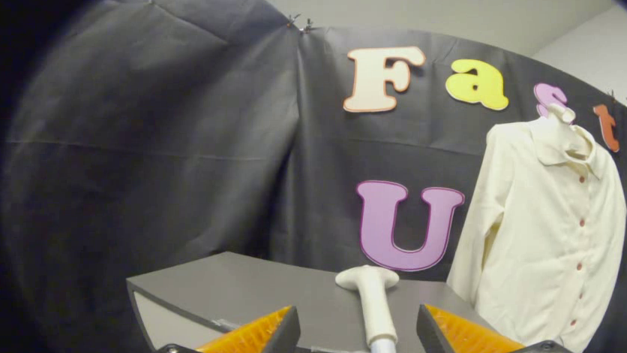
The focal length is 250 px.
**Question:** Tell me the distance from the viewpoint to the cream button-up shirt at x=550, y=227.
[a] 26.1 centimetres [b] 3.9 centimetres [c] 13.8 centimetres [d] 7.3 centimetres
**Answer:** a

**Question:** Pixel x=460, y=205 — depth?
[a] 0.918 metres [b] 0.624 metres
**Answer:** b

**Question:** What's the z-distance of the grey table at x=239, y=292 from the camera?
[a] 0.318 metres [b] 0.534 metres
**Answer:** a

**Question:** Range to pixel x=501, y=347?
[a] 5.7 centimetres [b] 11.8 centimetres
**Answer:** a

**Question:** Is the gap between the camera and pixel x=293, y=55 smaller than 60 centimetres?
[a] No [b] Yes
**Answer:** a

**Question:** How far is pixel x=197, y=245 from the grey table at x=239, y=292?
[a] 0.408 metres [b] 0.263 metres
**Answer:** b

